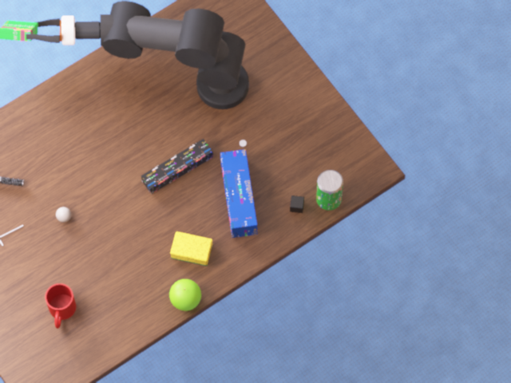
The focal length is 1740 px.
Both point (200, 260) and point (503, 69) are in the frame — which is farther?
point (503, 69)

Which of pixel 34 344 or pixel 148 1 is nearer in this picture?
pixel 34 344

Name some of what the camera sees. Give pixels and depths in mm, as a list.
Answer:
- box (239, 193): 4495 mm

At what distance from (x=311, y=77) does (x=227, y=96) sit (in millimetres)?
240

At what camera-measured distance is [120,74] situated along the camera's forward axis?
4.708 m

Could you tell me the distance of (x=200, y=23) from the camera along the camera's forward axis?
441.7cm

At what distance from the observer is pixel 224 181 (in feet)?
14.795

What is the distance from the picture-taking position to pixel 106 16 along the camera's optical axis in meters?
4.598

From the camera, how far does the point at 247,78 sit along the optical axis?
466.2 centimetres

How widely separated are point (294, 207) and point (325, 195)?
10.4cm

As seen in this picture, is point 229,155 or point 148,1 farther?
point 148,1

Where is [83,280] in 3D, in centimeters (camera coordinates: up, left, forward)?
(-22.9, 44.3, 447.8)

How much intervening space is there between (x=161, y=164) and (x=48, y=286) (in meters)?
0.436

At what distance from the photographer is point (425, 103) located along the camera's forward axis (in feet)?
17.943

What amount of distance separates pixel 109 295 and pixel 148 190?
305 millimetres

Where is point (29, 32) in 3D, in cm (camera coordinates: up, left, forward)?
(41.8, 59.2, 455.7)

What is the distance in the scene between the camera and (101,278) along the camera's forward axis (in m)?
4.479

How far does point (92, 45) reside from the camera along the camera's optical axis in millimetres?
5558
